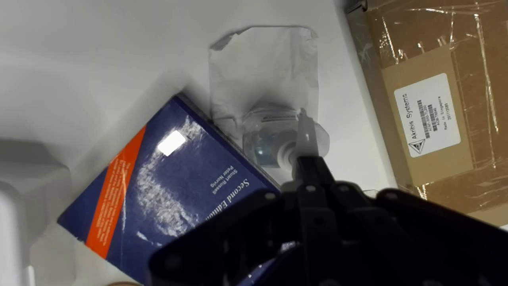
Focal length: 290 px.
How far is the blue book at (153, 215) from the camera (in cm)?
30.7
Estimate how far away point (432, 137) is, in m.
0.304
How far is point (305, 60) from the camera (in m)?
0.319
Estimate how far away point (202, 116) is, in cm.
29.8
